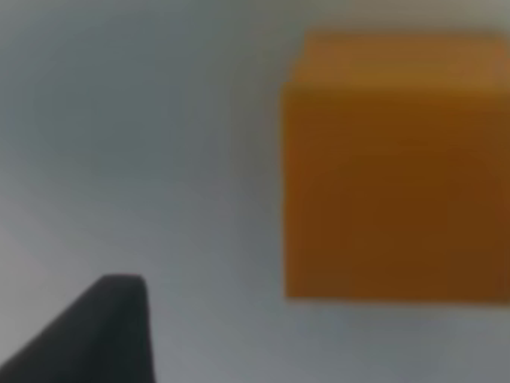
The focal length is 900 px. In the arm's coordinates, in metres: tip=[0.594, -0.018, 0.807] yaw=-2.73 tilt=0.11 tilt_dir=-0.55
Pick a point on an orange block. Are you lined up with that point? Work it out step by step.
Orange block: at (406, 125)
Going straight down, the gripper lands at: (388, 231)
Error right in the picture ~ 0.003 m
Error up in the picture ~ 0.018 m
Picture right, in the arm's axes = (cos(yaw), sin(yaw)) = (cos(-2.73), sin(-2.73)) = (-0.916, -0.400)
Picture up, in the arm's axes = (-sin(yaw), cos(yaw)) = (0.400, -0.916)
Move = error right * picture right + error up * picture up = 0.003 * (-0.916, -0.400) + 0.018 * (0.400, -0.916) = (0.004, -0.018) m
Target = tip + move = (0.594, -0.018) + (0.004, -0.018) = (0.598, -0.036) m
Length of the move = sqrt(0.004**2 + (-0.018)**2) = 0.018 m
Lined up (within 0.02 m)? 0.018 < 0.02, so yes
